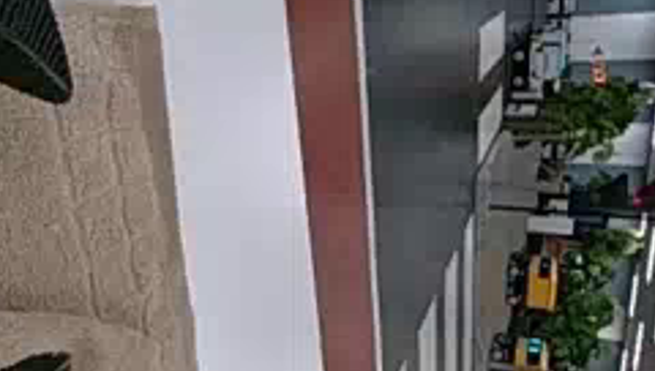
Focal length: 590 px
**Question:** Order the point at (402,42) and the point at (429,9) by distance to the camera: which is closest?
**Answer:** point at (402,42)

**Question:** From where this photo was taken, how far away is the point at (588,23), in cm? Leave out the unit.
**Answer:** 1332

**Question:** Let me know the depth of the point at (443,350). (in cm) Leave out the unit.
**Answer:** 545

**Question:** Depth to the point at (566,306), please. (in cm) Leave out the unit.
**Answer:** 1053

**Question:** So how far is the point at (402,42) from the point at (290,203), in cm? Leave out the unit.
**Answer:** 339

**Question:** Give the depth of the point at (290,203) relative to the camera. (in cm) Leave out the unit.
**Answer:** 48

